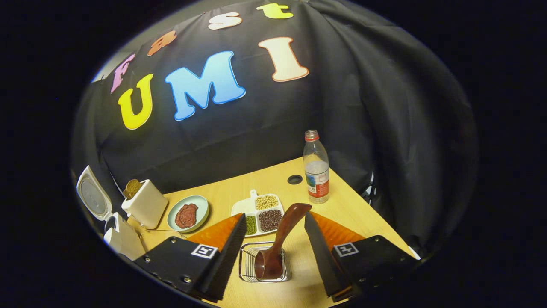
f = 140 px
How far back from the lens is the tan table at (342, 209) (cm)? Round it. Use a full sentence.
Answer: In camera coordinates, the tan table at (342, 209) has a depth of 29 cm.
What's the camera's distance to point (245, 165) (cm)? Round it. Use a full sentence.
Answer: From the viewpoint of this photo, point (245, 165) is 63 cm away.
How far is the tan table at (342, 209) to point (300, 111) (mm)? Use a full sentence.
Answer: As the crow flies, the tan table at (342, 209) to point (300, 111) is 472 mm.
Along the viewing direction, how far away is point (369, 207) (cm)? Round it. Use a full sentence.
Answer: The distance from the camera to point (369, 207) is 26 cm.
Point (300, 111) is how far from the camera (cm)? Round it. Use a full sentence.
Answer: From the lens, point (300, 111) is about 57 cm away.
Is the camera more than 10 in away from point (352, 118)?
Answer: Yes
